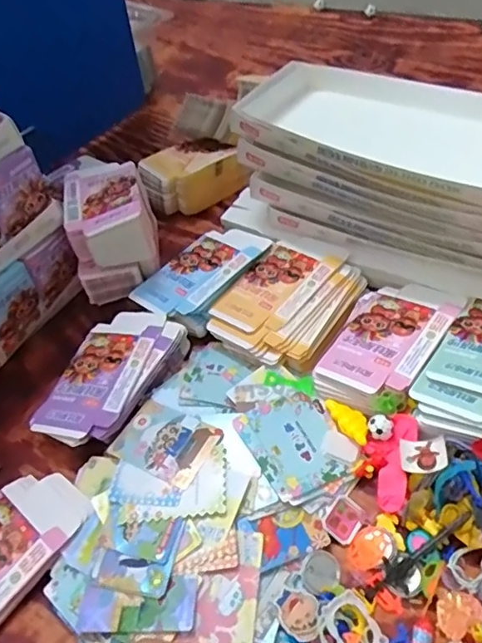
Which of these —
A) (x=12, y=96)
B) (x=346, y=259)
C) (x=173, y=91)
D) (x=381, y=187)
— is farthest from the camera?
(x=173, y=91)

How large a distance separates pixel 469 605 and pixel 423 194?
0.339 metres

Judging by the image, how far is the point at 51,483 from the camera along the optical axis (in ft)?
1.605

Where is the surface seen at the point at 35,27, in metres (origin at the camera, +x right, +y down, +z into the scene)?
(-0.246, -0.351, 0.652)

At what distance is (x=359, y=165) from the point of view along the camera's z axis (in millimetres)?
526

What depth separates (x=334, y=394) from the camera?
0.499 metres

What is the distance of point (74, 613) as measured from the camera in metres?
0.406

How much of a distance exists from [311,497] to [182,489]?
10.5 cm

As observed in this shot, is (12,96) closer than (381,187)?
No

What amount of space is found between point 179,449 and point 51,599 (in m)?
0.148

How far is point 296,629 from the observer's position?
15.32 inches

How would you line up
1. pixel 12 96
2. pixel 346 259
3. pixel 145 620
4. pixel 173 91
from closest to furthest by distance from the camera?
pixel 145 620 < pixel 346 259 < pixel 12 96 < pixel 173 91

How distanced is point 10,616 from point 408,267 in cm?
47.7

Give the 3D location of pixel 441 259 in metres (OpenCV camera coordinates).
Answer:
(0.205, -0.063, 0.558)

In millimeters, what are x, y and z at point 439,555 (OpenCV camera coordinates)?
(149, 175, 411)

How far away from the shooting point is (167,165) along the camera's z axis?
0.734 meters

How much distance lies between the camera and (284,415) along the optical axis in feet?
1.608

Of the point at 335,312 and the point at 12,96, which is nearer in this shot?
the point at 335,312

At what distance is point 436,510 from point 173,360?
27.7cm

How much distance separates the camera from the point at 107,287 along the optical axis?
61.4cm

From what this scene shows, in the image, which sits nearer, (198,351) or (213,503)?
(213,503)

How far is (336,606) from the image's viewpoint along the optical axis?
38.7 centimetres

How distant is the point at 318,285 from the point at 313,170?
0.399 ft
